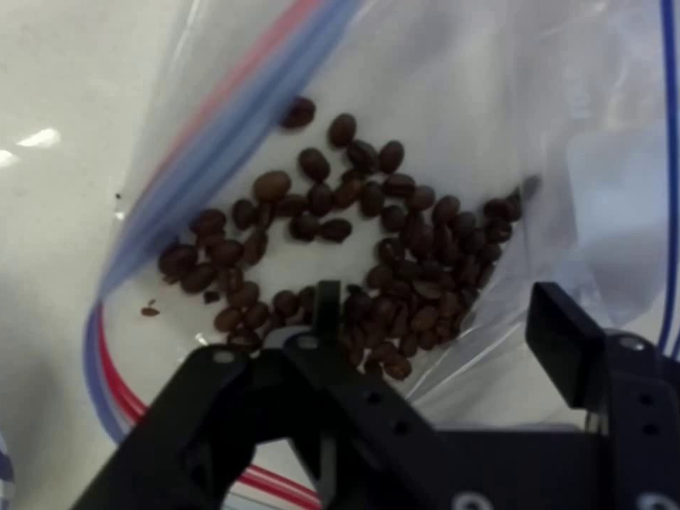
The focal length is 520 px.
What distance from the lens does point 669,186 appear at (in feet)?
0.675

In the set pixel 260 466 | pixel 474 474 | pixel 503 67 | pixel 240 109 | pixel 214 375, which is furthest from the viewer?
pixel 260 466

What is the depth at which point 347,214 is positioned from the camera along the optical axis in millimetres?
160

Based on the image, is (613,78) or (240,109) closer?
(240,109)

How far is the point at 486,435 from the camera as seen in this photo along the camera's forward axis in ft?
0.309

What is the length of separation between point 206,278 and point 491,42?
0.109m

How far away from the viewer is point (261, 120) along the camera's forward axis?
141 millimetres

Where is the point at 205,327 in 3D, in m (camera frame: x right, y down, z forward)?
(-0.042, 0.023, 0.162)

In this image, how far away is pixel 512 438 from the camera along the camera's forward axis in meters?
0.093

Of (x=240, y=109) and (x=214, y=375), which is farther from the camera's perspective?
(x=240, y=109)

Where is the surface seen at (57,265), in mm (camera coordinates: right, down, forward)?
(-75, 3, 138)

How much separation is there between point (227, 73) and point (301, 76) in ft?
0.064

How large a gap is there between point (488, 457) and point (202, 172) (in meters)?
0.100

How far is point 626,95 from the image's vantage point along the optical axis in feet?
0.589

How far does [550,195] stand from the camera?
0.611 feet

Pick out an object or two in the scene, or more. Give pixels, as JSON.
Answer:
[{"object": "clear bag", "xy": [484, 107]}]

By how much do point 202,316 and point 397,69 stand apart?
93mm

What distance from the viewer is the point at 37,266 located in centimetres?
13.6
